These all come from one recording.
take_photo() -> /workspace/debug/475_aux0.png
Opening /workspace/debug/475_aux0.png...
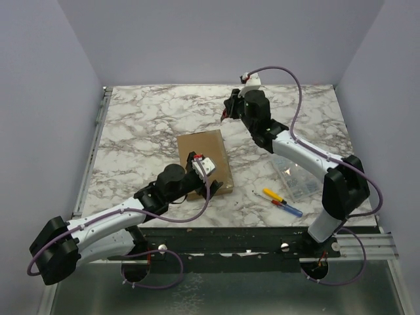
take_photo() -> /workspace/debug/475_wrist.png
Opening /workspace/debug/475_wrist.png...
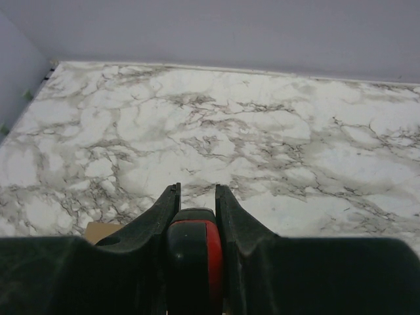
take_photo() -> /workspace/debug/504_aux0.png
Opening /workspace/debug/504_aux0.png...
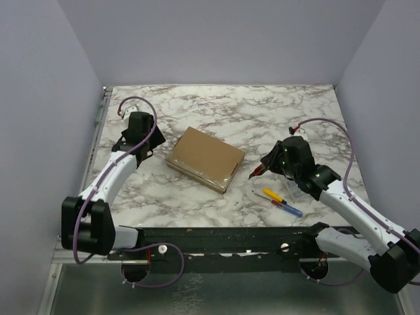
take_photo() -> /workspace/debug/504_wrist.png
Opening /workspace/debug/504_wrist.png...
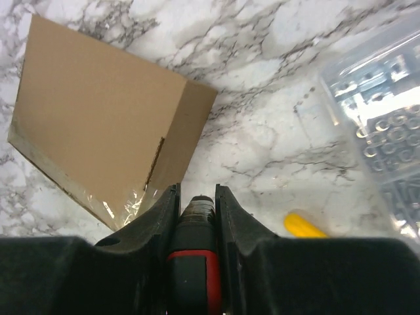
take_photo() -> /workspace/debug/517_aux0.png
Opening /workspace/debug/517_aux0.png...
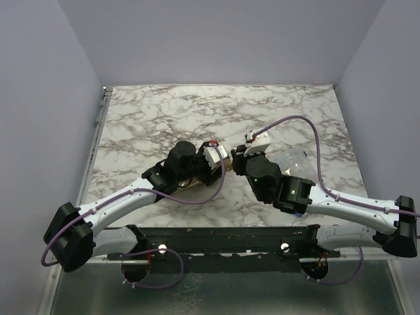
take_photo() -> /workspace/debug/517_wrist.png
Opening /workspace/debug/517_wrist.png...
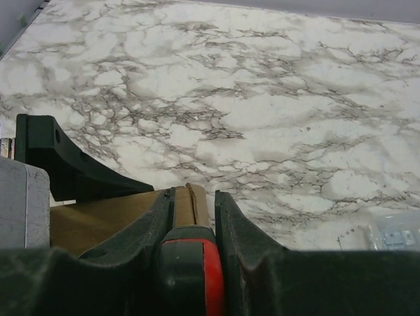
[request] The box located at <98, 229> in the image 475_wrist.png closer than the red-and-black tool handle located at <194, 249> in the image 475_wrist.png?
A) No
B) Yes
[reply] A
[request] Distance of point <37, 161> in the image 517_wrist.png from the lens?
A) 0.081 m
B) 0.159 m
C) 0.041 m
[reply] B
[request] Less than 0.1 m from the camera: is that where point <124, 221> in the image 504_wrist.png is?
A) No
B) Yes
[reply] A
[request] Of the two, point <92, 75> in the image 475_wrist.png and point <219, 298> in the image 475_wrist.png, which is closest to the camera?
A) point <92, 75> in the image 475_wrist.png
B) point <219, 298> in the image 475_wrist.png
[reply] B
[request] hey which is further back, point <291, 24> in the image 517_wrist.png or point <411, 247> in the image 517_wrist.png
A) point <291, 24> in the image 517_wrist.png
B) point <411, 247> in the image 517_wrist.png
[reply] A
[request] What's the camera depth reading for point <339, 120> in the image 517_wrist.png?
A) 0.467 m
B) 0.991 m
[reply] A
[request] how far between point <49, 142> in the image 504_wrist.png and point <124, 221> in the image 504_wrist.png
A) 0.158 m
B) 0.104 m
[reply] A
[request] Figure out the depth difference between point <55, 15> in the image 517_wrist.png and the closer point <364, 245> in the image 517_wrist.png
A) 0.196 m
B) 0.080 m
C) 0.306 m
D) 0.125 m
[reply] C
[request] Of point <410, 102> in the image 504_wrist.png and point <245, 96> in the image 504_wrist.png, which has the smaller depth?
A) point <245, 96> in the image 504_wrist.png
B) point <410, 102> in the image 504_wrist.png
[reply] B
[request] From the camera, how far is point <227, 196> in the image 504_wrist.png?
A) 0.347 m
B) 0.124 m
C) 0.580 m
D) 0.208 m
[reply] B
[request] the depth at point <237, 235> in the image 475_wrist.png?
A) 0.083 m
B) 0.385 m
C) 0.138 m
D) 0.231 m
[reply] A
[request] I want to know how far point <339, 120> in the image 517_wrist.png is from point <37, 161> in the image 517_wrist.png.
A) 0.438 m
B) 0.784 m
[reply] A
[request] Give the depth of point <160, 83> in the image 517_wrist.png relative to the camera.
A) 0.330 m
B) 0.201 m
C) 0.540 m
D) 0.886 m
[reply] C
